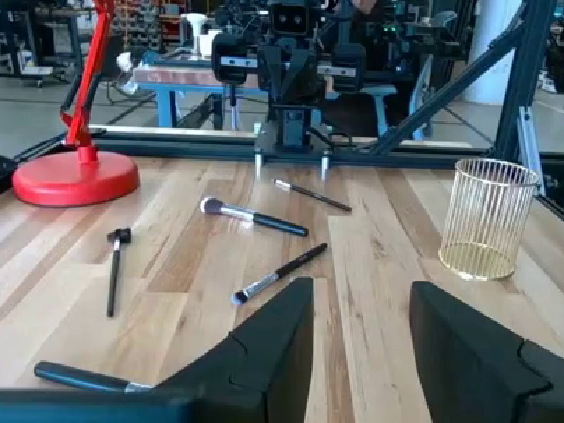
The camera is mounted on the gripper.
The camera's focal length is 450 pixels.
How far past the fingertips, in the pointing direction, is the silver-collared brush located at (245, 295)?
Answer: Around 254 millimetres forward.
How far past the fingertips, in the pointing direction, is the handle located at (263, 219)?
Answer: Around 400 millimetres forward.
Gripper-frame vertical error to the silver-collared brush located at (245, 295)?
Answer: You'd move 137 millimetres down.
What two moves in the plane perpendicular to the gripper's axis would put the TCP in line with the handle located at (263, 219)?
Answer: The gripper should go 89 millimetres to the left and 119 millimetres down.
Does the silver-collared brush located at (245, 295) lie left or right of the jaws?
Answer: Left, judging by the image.
